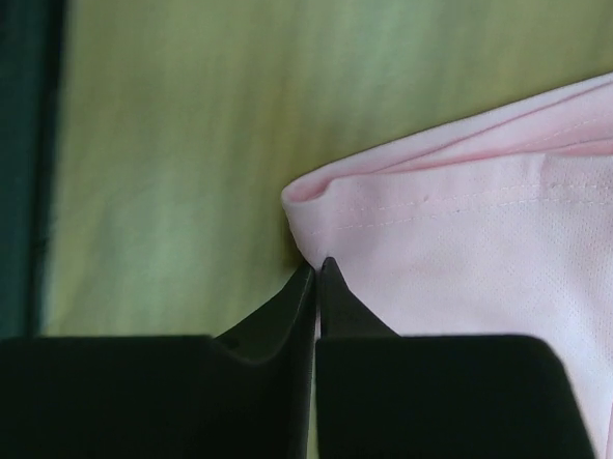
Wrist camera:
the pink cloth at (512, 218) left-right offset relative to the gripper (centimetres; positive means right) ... +7
